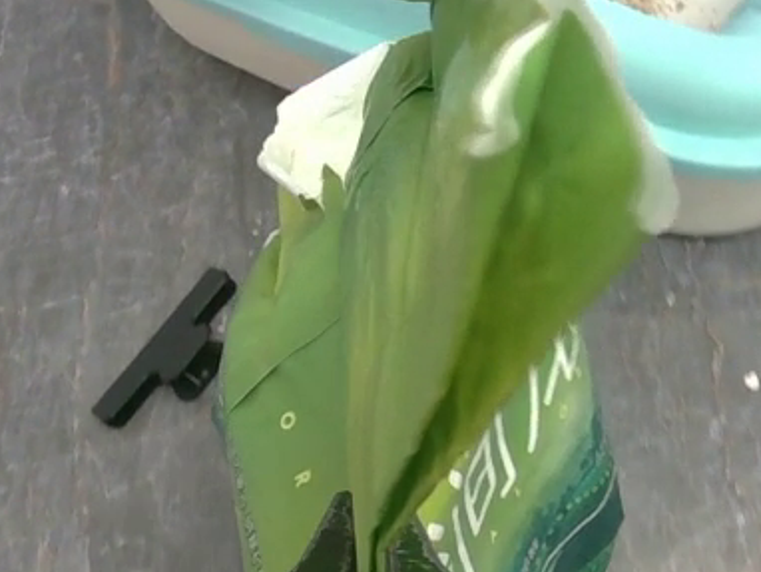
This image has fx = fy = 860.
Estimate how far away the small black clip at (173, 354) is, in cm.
46.6
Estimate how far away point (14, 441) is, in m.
0.454
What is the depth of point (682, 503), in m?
0.377
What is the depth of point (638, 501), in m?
0.381
